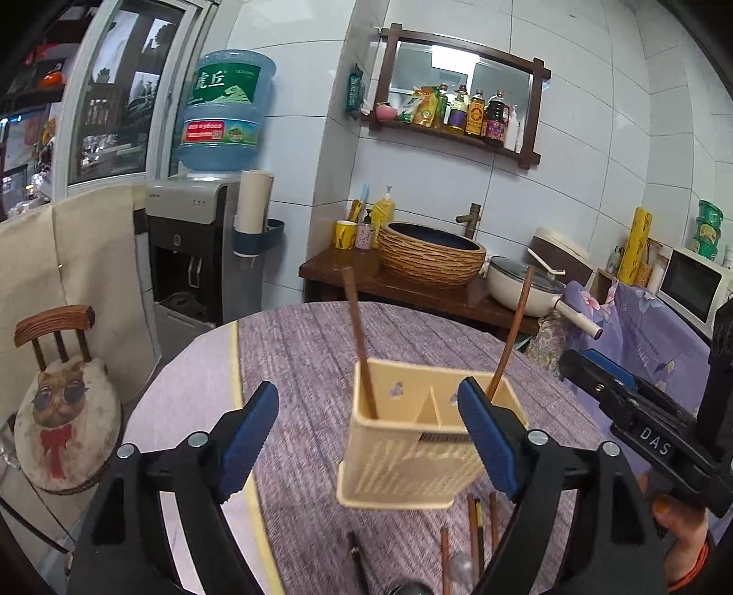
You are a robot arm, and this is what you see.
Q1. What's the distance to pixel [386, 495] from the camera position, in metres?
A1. Approx. 0.233 m.

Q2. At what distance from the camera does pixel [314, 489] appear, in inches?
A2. Approx. 9.9 in.

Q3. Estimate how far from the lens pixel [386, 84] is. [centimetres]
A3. Approx. 91.7 cm.

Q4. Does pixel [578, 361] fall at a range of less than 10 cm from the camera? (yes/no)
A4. No.

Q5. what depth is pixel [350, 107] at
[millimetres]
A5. Approx. 772 mm.

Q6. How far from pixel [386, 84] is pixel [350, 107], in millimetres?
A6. Approx. 338 mm.

